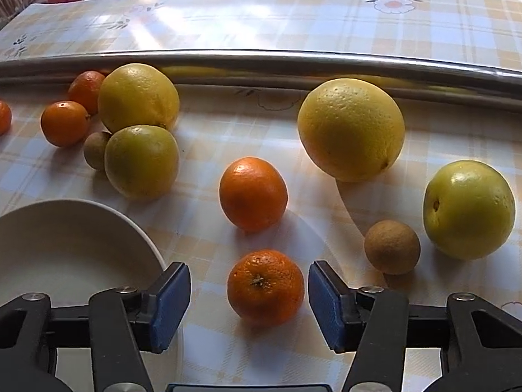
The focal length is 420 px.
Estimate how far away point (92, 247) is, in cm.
23.5
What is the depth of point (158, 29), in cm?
41.8
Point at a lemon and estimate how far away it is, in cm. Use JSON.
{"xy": [138, 96], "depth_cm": 26.4}
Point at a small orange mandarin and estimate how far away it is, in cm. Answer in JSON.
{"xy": [265, 287], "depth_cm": 17.5}
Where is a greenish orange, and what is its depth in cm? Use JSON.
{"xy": [140, 161], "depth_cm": 23.6}
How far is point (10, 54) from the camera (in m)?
0.486
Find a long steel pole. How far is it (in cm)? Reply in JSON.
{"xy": [324, 67], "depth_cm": 27.3}
